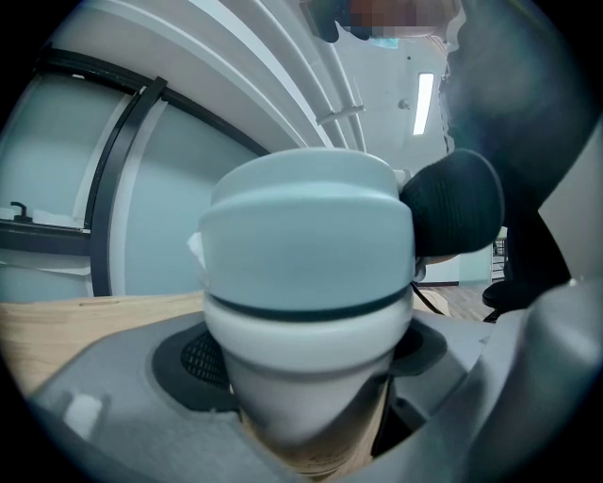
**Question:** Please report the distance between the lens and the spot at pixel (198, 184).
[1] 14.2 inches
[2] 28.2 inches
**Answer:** [2] 28.2 inches

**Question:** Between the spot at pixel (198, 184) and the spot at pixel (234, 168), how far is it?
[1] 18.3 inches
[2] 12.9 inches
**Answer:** [2] 12.9 inches

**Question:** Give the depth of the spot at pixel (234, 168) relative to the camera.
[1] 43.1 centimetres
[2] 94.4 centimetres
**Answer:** [2] 94.4 centimetres

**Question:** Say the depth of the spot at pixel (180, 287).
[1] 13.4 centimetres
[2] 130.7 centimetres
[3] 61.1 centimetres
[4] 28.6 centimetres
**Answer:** [3] 61.1 centimetres

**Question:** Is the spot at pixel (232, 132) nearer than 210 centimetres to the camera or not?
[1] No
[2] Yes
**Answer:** [2] Yes

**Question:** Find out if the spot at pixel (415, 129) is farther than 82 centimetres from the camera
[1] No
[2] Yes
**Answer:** [2] Yes

